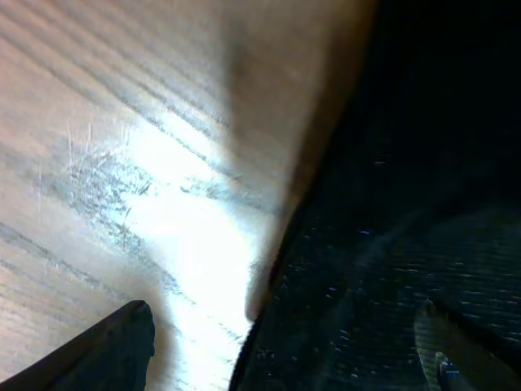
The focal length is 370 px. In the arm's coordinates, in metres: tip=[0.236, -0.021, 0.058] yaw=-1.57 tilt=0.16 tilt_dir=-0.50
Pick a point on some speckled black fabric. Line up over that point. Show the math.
Speckled black fabric: at (471, 209)
Going straight down, the gripper lands at: (271, 213)
Offset right in the picture ≈ 0.092 m
Offset up in the picture ≈ 0.001 m
Picture right, in the arm's axes = (cos(yaw), sin(yaw)) = (cos(-1.57), sin(-1.57)) = (0.001, -1.000)
Picture up, in the arm's axes = (-sin(yaw), cos(yaw)) = (1.000, 0.001)
Move = offset right · picture right + offset up · picture up = 0.092 · (0.001, -1.000) + 0.001 · (1.000, 0.001) = (0.001, -0.092) m
Goal = tip + move = (0.236, -0.021) + (0.001, -0.092) = (0.237, -0.113) m
Distance to move = √(0.001² + (-0.092)²) = 0.092 m
Lined up to begin with (within 0.02 m)? 0.092 ≥ 0.02, so no
